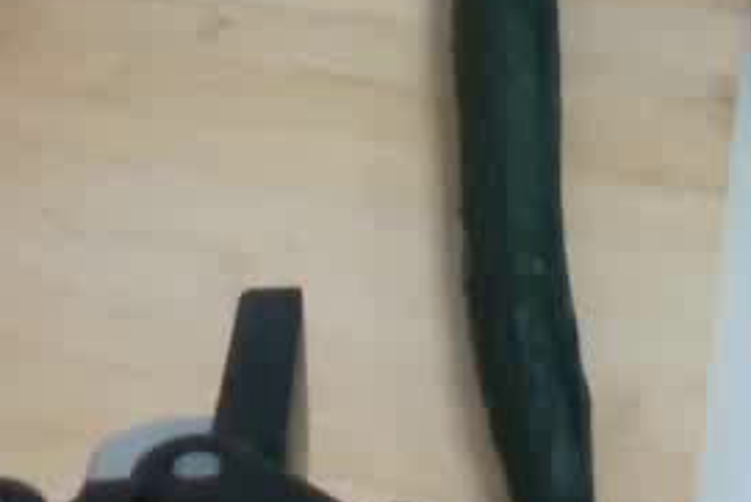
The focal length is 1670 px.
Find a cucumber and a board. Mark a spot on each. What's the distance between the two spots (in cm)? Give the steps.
Cucumber: pixel (514, 173), depth ≈ 55.6 cm
Board: pixel (151, 198), depth ≈ 58.5 cm
Gap in the image plane ≈ 12.5 cm
Depth gap = 58.5 − 55.6 = 2.9 cm
Total distance = √(gap in the image plane² + depth gap²) = √(12.5² + 2.9²) = 12.8 cm
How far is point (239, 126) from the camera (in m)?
0.598
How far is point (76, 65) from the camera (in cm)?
60.8
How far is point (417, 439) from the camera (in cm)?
54.5
